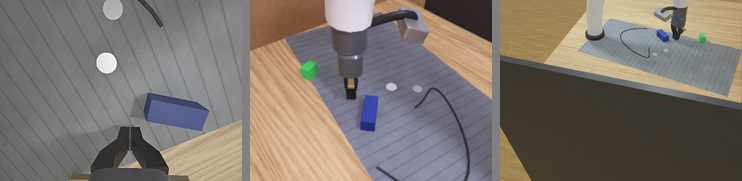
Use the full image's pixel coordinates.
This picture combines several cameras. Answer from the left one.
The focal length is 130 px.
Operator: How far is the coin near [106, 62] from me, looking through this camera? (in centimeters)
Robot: About 14.9 centimeters
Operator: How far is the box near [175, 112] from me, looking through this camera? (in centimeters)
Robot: About 13.1 centimeters
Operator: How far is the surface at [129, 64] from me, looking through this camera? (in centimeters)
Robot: About 14.9 centimeters
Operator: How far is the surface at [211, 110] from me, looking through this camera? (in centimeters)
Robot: About 15.7 centimeters
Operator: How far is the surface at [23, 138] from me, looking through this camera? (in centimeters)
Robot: About 18.6 centimeters
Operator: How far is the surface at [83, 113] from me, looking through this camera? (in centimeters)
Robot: About 17.0 centimeters
